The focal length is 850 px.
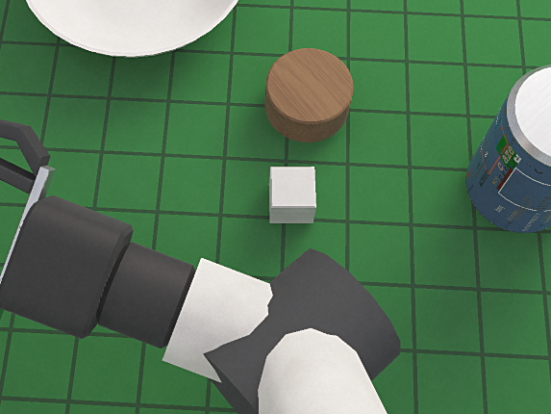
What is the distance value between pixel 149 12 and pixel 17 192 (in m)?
0.176

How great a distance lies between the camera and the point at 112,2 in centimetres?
66.3

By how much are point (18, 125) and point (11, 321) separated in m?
0.163

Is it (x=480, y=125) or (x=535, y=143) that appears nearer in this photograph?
(x=535, y=143)

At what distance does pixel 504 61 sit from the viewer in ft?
2.165

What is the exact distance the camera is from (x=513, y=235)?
1.985 ft

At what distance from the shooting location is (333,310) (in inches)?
18.11

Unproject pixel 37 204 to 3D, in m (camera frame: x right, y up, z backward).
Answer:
(-0.129, 0.001, -0.457)

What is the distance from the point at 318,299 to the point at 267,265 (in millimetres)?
131

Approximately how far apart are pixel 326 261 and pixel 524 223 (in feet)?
0.588

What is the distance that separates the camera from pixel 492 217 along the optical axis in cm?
59.5

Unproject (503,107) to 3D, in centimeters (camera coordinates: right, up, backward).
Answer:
(14.1, 6.2, -53.3)

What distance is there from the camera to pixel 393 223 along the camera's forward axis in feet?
1.984

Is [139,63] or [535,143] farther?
[139,63]

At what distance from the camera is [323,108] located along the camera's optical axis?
60.3cm

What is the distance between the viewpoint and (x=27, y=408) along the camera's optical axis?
0.546m
